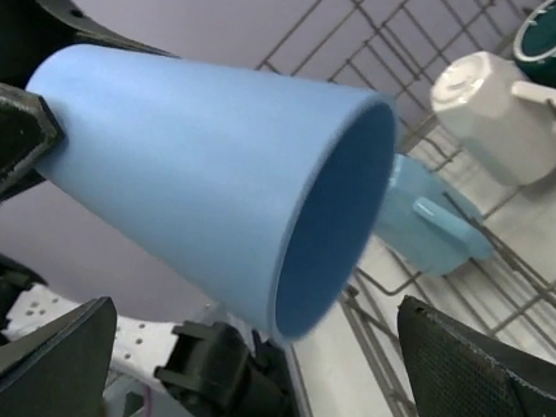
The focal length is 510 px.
**Question:** I want to add a text label beside the white mug located at (x=495, y=116) on its side away from the gripper. Should it go to the left or right of the white mug located at (x=495, y=116)?
**Answer:** right

**Question:** With the gripper at the image centre, which of its sides is less likely to bump the light blue mug located at (x=424, y=220), right or left?
**Answer:** left

